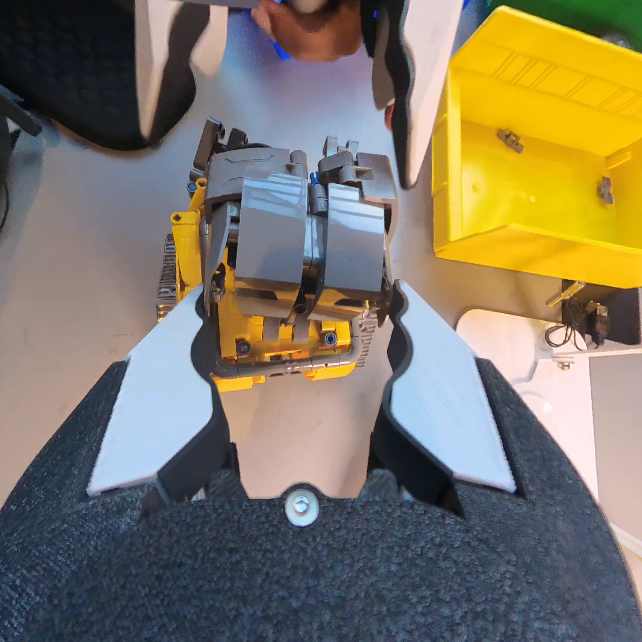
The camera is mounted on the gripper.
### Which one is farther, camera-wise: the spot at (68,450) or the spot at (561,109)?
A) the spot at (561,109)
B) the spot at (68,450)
A) the spot at (561,109)

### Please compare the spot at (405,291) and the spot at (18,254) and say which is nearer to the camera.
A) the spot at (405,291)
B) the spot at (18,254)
A) the spot at (405,291)

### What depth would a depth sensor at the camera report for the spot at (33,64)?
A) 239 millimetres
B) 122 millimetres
A) 239 millimetres

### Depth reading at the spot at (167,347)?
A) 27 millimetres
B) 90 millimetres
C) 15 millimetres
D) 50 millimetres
B) 90 millimetres

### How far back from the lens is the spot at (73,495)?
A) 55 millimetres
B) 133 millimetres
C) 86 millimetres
A) 55 millimetres

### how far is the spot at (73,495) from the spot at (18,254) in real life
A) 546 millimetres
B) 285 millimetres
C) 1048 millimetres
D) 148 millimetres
B) 285 millimetres

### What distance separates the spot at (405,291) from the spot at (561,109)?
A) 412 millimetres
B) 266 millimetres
A) 412 millimetres

